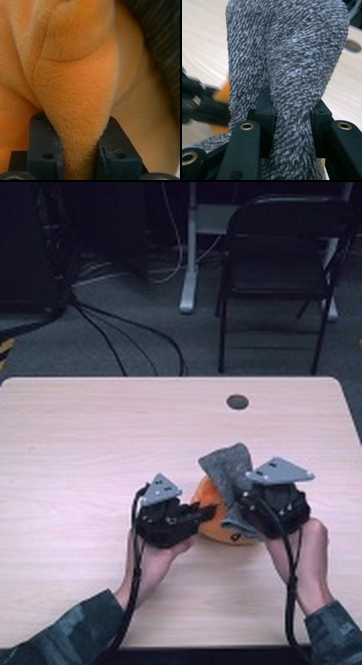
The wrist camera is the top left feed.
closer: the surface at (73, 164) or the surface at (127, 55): The surface at (73, 164)
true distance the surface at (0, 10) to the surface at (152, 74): 5 centimeters
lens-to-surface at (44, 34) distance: 8 centimeters
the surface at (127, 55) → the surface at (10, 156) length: 5 centimeters
